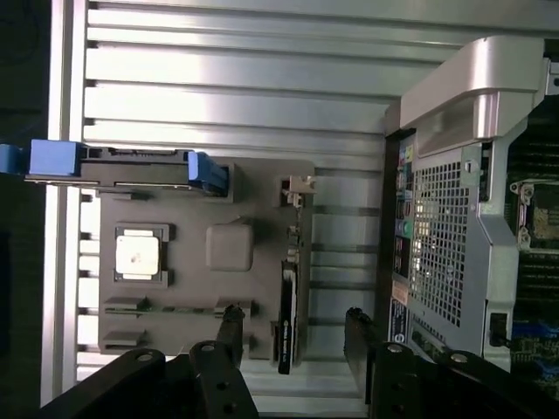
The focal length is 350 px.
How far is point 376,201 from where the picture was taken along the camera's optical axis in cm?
36.5

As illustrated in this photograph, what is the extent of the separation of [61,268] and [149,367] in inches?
13.28

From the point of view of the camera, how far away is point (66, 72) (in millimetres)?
359

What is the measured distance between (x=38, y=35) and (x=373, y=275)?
4.632ft

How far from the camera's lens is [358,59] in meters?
0.36

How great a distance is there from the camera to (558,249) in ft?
1.14

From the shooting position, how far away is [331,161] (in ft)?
1.19

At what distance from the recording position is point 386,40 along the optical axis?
359mm

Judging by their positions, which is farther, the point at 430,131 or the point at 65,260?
the point at 65,260

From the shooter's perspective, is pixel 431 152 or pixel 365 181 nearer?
pixel 431 152

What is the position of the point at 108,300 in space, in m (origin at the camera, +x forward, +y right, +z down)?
(0.343, -0.171, 0.088)

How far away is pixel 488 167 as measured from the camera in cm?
21.2

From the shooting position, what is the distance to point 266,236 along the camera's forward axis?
358mm

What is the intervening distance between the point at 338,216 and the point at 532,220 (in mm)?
196

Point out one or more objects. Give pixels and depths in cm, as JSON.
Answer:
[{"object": "silver bracket", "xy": [298, 188], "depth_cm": 23.5}, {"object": "gpu", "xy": [287, 306], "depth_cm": 28.4}]

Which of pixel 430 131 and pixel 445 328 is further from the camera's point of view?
pixel 430 131

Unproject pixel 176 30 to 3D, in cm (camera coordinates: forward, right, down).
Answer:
(35.7, -10.7, -19.1)

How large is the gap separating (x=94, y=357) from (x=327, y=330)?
0.825 ft
